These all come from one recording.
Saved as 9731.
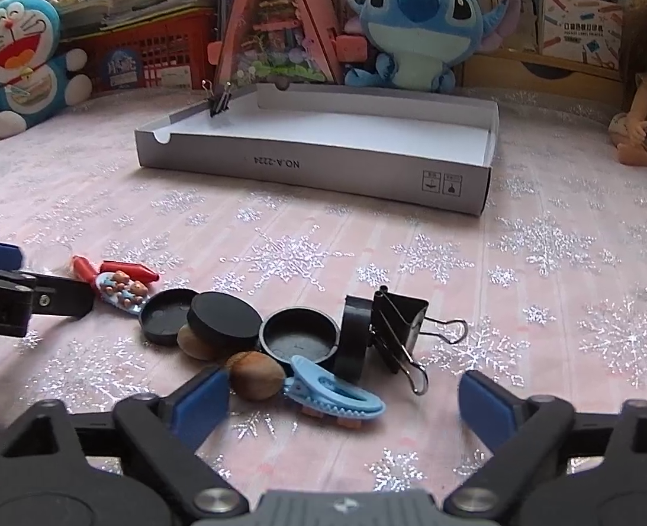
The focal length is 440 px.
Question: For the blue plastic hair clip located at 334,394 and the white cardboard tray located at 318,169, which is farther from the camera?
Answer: The white cardboard tray is further.

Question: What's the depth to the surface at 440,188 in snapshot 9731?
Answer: I'd estimate 281 mm.

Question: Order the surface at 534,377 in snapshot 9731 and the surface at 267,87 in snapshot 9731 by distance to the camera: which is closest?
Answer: The surface at 534,377 in snapshot 9731, by the look of it.

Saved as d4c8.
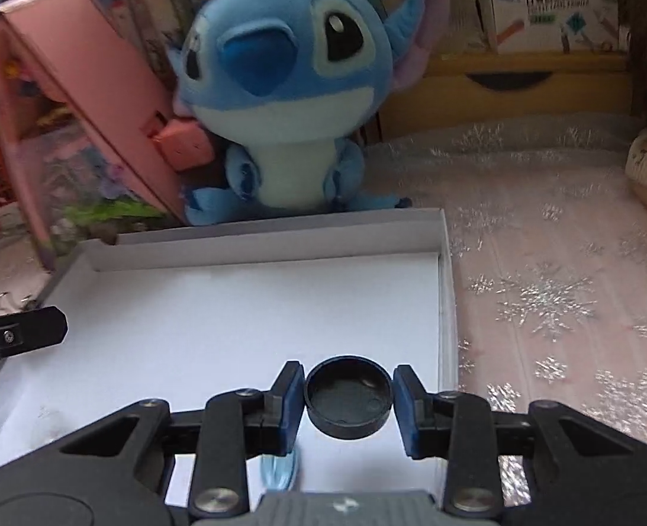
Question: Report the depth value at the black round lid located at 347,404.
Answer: Approximately 145 mm.

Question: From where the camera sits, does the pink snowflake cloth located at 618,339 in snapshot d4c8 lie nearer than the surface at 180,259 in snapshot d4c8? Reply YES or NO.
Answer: YES

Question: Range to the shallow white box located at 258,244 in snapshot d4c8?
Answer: Roughly 296 mm.

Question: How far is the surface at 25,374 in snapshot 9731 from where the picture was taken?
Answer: Depth: 170 mm.

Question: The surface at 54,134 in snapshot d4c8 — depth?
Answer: I'd say 300 mm.

